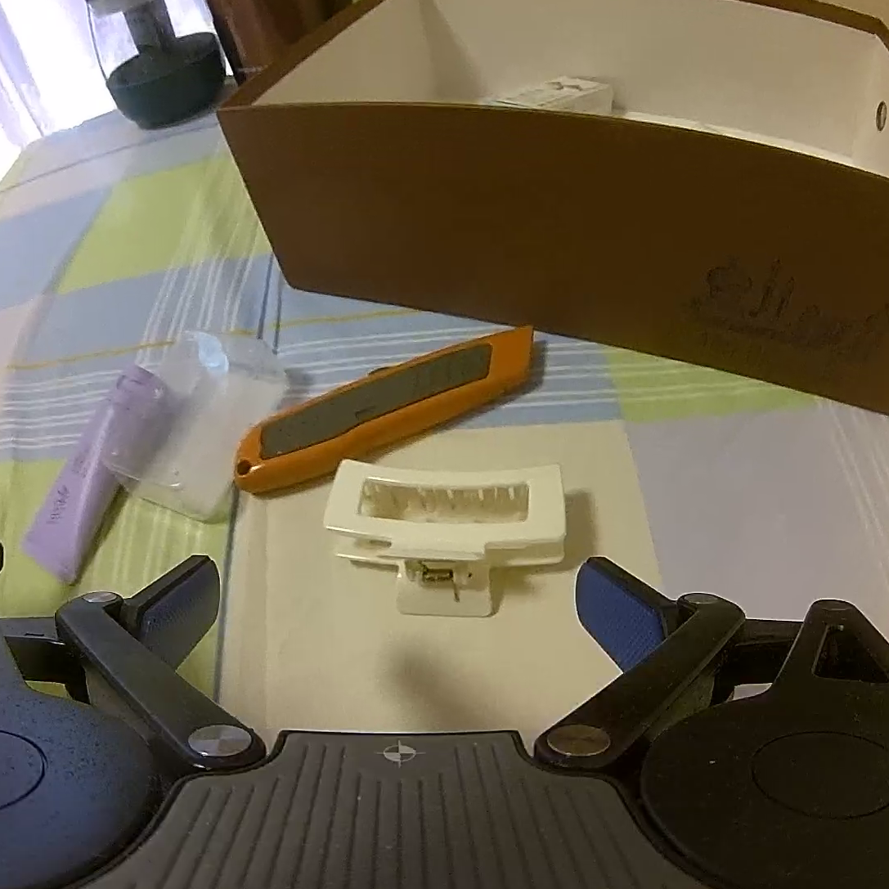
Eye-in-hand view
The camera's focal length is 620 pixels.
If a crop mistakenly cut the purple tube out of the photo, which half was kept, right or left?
right
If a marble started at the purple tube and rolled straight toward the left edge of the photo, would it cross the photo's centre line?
no
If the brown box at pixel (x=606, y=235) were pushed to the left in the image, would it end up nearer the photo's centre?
yes
